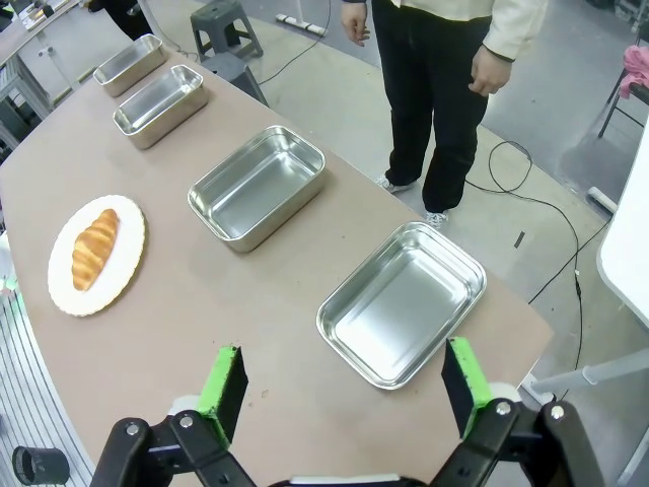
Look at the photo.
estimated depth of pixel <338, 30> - 224 cm
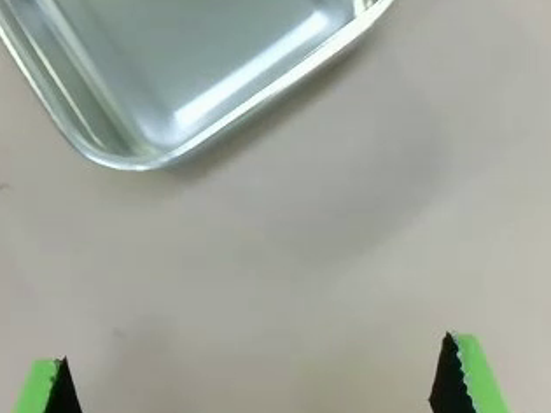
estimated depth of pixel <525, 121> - 24 cm
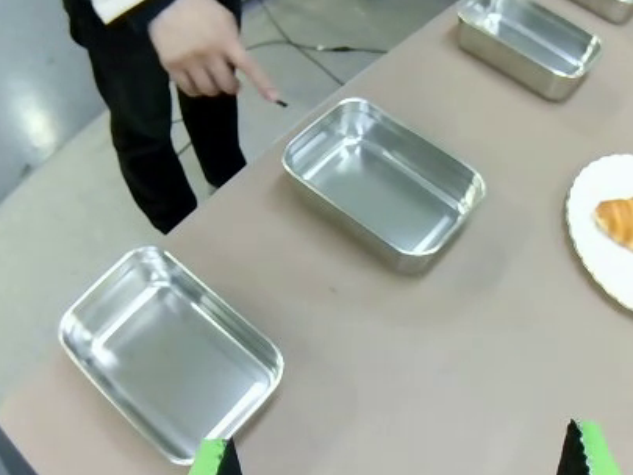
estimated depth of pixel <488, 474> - 45 cm
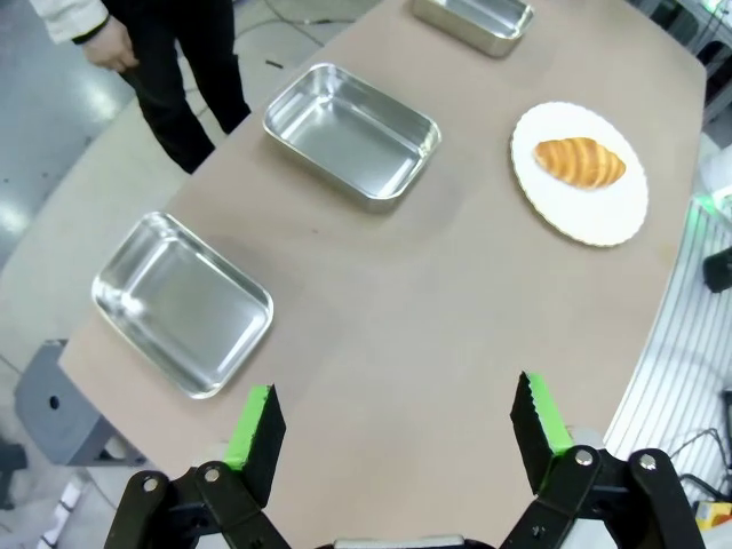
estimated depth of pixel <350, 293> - 45 cm
